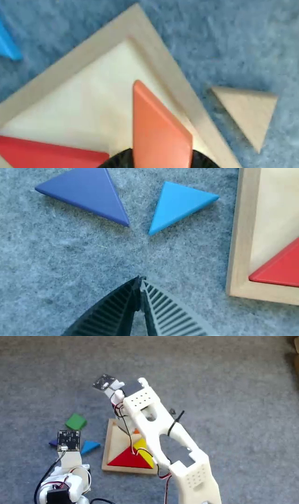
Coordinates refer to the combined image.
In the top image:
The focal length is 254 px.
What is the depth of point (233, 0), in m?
0.120
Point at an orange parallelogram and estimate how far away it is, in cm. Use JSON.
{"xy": [160, 149], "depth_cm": 11.0}
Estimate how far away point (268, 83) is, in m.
0.135
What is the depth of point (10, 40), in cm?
12.3
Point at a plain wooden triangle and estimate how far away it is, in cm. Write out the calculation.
Location: (247, 113)
Edge pixels: (234, 120), (270, 93)
Apparent span = sqrt((270 - 234)**2 + (120 - 93)**2) = 45 px
Real span ~ 2.3 cm
Distance = focal length * real span / apparent span = 254 * 2.3 / 45 = 13.0 cm
